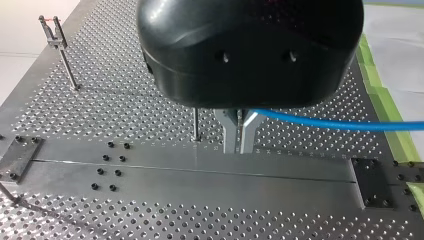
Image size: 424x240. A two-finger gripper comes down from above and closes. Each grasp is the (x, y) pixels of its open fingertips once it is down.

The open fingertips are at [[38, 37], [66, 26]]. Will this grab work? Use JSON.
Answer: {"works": true}

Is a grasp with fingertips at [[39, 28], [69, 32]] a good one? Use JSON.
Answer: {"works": true}

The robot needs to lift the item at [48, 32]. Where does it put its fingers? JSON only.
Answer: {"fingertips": [[33, 29], [73, 33]]}

